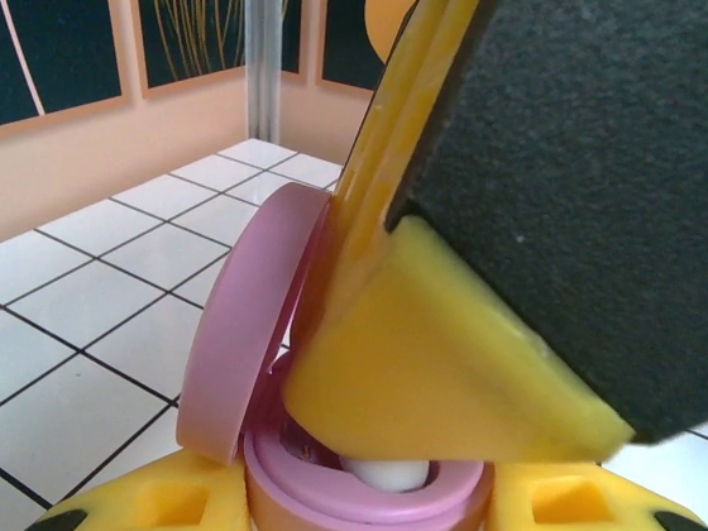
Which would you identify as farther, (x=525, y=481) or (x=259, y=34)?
(x=259, y=34)

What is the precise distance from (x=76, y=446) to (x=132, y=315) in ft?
0.46

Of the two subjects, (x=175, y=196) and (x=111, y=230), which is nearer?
(x=111, y=230)

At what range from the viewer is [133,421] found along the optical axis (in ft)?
1.17

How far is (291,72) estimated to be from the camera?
2.719 ft

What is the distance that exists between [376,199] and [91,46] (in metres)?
0.63

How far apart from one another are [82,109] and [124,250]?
7.19 inches

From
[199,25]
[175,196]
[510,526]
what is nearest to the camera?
[510,526]

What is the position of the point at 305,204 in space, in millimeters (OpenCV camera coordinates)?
(-7, -8, 67)

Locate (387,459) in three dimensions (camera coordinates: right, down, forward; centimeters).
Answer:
(0.4, 2.5, 6.3)

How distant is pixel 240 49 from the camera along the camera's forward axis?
2.607ft

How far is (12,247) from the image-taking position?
20.32 inches

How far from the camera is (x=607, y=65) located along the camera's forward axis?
0.04 metres

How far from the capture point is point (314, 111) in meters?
0.84

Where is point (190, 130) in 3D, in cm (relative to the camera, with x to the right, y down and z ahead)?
(-24.4, -20.0, 74.6)

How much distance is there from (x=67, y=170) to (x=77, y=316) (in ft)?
0.75

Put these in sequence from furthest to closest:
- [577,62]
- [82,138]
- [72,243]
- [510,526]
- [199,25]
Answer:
[199,25] > [82,138] > [72,243] > [510,526] > [577,62]

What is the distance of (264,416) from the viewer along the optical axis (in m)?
0.07

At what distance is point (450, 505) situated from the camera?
0.06m

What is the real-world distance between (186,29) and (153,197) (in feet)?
0.78

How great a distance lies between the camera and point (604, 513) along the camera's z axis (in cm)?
6.4

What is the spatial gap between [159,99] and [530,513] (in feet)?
2.37

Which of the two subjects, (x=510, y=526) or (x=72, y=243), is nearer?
(x=510, y=526)
